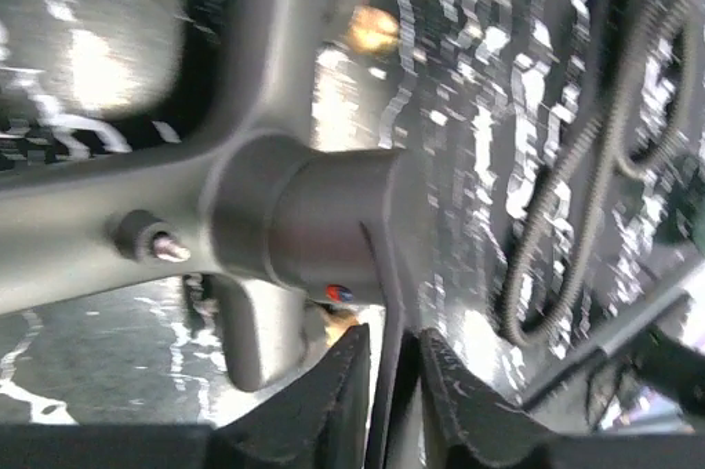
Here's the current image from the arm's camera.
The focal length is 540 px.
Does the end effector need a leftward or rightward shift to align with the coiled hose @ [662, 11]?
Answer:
right
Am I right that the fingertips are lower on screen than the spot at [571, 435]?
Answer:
no
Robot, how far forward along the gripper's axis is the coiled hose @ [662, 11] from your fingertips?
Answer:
about 26.4 centimetres
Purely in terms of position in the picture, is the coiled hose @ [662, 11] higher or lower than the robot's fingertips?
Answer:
higher
